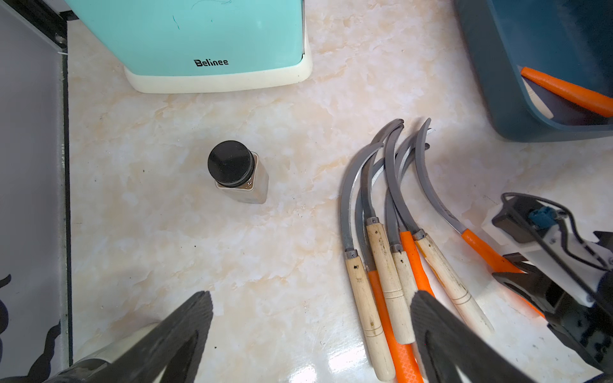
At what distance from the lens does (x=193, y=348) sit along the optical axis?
0.089 metres

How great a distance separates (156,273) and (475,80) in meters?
0.564

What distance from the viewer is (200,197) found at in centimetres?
29.9

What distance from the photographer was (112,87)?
334mm

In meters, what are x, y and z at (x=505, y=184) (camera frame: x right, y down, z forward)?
(0.299, 0.003, 0.326)

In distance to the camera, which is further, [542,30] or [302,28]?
[542,30]

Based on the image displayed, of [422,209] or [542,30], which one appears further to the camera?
[542,30]

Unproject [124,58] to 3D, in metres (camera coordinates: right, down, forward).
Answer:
(-0.232, -0.147, 0.269)

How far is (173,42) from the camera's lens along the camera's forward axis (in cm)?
25.4

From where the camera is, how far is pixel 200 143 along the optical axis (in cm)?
31.9

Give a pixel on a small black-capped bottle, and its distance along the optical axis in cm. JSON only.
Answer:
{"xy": [237, 172], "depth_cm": 20.5}

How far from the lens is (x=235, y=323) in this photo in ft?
0.862

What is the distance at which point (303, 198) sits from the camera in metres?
0.306

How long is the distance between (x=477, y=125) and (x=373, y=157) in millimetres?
188

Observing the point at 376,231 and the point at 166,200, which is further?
the point at 166,200

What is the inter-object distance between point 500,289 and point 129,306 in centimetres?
47.9

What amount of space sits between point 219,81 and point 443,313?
1.144 ft

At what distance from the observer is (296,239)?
0.291 m
